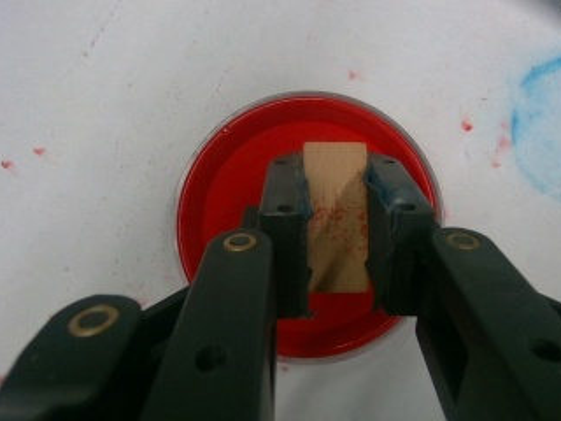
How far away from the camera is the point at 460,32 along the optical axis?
0.399 feet

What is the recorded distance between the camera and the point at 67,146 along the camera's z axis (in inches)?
5.29

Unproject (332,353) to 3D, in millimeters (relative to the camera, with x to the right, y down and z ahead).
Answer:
(15, 41, 107)

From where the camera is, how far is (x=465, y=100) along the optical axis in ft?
0.394

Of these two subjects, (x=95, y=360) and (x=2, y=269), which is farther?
(x=2, y=269)

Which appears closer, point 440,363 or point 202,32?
point 440,363

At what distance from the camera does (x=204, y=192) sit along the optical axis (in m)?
0.114

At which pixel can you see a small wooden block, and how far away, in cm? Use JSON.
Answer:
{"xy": [337, 214], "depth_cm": 9.9}

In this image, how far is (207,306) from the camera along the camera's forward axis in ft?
0.203

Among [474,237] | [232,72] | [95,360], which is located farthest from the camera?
[232,72]

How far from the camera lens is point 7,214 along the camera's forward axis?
13.5 centimetres

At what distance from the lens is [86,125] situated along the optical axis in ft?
0.440

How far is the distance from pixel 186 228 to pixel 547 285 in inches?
4.48

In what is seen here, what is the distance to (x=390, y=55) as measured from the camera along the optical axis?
12.4 centimetres

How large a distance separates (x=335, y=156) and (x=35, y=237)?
4.12 inches

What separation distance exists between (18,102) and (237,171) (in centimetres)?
8.4

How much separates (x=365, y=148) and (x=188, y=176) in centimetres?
5.1

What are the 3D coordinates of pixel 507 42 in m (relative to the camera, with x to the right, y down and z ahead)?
(0.075, -0.056, 0.119)
